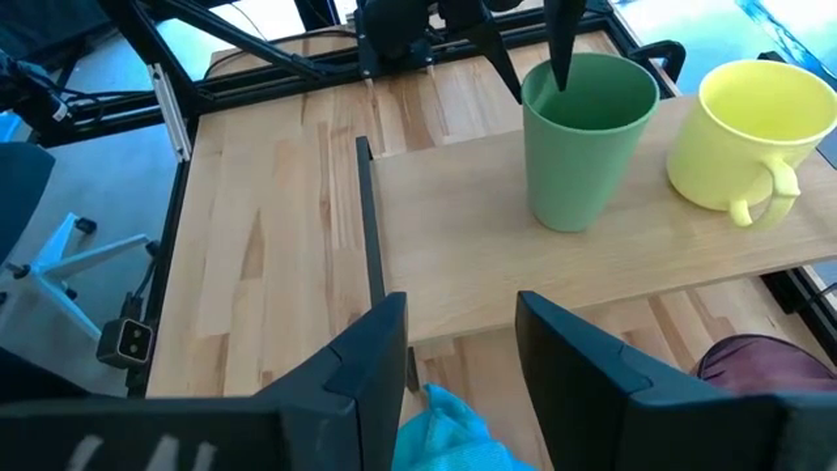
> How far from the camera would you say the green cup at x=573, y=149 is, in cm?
28.2 centimetres.
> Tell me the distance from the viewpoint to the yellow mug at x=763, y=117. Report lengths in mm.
334 millimetres.
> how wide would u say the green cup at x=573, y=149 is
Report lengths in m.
0.075 metres.
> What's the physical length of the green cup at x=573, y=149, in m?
0.132 metres.
